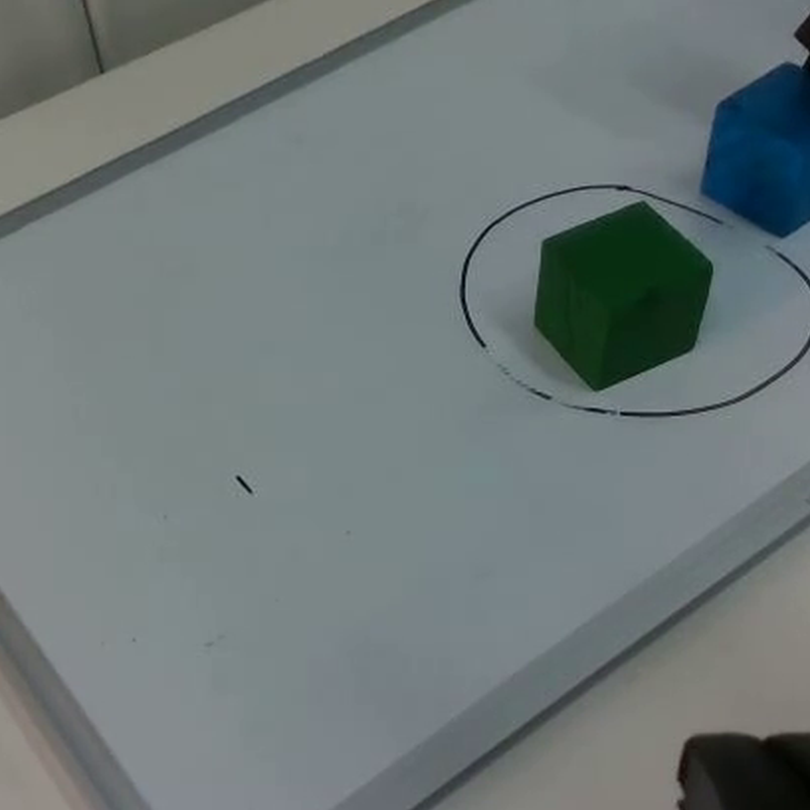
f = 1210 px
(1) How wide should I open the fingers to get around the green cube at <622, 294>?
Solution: 7.4 cm.
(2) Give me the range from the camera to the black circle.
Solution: 50.7 cm.
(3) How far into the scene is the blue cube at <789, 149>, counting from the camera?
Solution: 53.8 cm.
